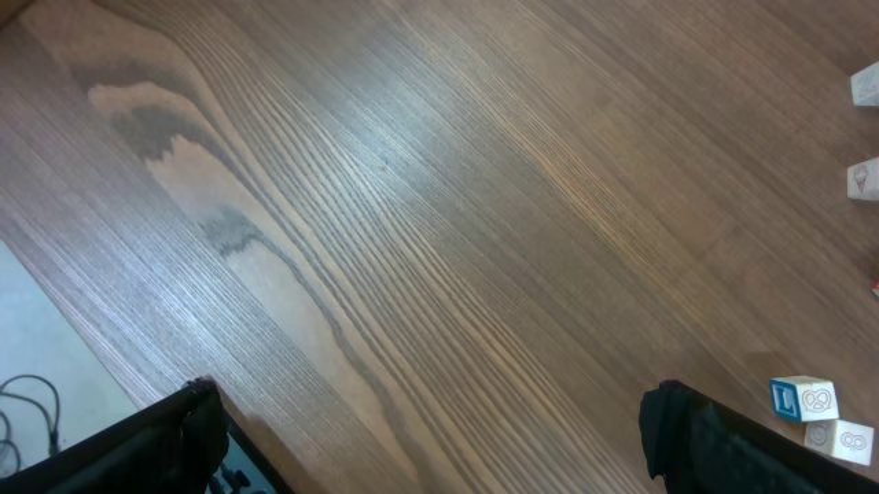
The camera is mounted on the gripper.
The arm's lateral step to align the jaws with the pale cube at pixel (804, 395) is 30 centimeters right.
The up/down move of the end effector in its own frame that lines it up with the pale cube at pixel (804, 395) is 19 centimeters down.
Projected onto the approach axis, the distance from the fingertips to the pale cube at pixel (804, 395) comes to 20 centimeters.
